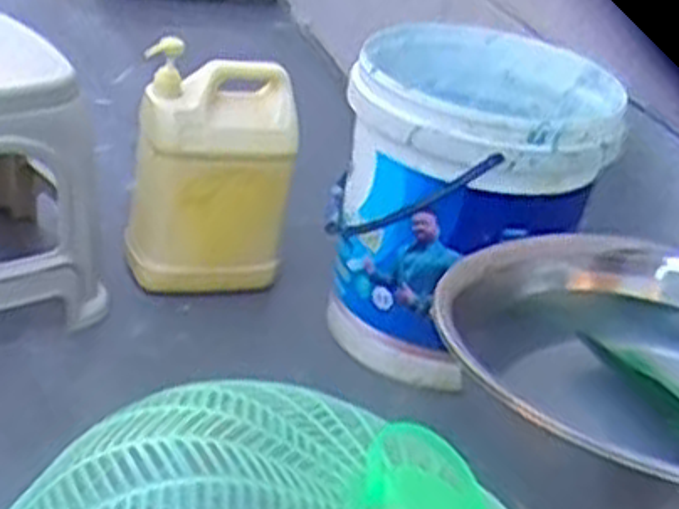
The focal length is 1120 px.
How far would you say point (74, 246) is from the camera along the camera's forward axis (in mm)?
1240

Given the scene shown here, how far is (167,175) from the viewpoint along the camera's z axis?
1.291 metres

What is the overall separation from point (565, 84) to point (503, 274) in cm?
44.4

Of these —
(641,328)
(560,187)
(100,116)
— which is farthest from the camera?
(100,116)

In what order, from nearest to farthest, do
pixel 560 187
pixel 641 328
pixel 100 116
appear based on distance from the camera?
pixel 641 328 → pixel 560 187 → pixel 100 116

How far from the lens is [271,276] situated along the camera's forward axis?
1413 millimetres

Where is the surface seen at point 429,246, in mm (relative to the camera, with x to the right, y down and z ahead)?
(97, -9, 1215)

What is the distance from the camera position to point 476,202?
1.180 m

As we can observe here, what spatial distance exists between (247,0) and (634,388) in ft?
5.161

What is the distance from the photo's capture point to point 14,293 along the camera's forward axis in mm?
1207

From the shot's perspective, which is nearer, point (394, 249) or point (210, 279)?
point (394, 249)

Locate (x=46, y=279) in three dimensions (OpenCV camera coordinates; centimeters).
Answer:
(-32.6, 2.8, 122.7)

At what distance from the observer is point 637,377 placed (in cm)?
99.7

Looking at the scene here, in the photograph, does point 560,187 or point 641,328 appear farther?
point 560,187

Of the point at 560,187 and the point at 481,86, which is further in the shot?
the point at 481,86

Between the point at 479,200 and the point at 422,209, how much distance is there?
0.196 feet

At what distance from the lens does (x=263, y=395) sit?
39.5cm

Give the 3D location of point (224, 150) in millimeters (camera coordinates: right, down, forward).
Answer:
(-135, -123, 1309)

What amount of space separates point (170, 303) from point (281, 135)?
251 millimetres

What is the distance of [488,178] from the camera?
1156mm

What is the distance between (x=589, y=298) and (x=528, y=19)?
681mm

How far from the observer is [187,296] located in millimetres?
1388

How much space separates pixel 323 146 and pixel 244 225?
890mm
